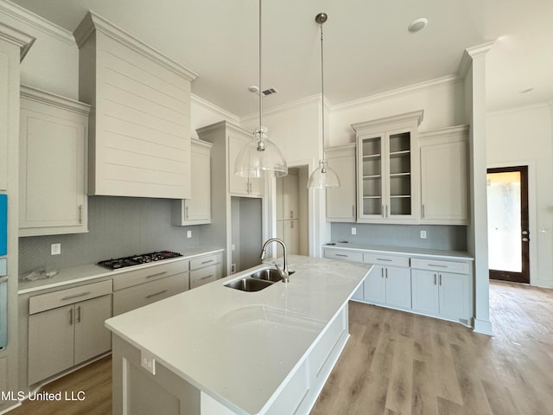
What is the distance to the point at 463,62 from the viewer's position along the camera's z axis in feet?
9.34

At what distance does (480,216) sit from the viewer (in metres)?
2.65

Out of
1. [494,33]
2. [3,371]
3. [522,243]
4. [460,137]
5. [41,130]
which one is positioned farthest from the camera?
[522,243]

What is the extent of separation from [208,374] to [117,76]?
278cm

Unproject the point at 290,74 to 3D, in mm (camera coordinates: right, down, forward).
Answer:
(194, -1804, 3113)

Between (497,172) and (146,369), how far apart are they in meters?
6.11

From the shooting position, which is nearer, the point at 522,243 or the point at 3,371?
the point at 3,371

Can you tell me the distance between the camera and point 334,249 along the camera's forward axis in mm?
3627

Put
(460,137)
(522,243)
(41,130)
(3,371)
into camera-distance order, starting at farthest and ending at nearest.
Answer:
(522,243), (460,137), (41,130), (3,371)

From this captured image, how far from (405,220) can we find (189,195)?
3.03 meters

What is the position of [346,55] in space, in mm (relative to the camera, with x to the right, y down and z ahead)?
(832, -1814, 2738)

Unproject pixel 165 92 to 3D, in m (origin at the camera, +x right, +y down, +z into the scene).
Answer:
(-1.33, -1.37, 2.74)

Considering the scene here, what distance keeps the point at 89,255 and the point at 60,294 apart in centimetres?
63

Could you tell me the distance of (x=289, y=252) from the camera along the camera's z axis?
503cm

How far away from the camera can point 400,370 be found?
6.79ft

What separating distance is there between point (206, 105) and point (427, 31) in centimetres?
312

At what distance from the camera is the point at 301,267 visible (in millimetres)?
2369

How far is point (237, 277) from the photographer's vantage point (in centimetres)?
203

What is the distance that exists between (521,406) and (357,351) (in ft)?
3.86

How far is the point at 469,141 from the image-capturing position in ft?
9.41

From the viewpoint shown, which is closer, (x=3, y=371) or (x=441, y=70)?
(x=3, y=371)

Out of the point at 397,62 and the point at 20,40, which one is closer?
the point at 20,40

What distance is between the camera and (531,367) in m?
2.08
